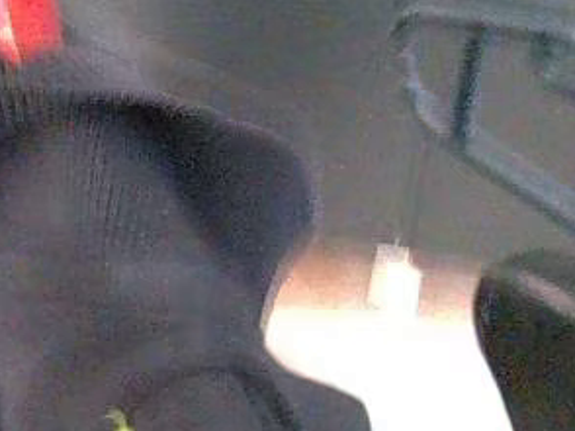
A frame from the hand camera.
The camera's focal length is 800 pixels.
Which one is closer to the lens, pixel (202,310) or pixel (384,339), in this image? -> Pixel (202,310), by the look of it.
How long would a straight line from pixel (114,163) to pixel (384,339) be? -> approx 93.4cm
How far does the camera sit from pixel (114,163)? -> Approximately 12.9cm.
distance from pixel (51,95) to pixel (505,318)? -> Around 7.4cm, point to point.
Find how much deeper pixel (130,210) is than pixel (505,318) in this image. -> 2.8cm more distance.
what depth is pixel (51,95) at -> About 12.2cm.
